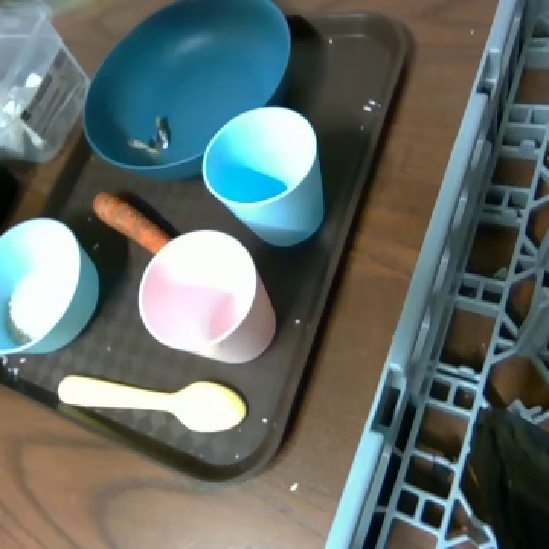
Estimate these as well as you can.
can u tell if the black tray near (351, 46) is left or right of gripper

Right, as far as I can tell.

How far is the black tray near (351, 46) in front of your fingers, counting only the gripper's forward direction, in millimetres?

409 millimetres forward.

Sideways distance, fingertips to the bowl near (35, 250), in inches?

About 6.6 inches left, I think.

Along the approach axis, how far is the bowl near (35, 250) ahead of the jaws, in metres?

0.338 metres more.

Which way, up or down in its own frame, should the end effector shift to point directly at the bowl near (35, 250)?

It's down.

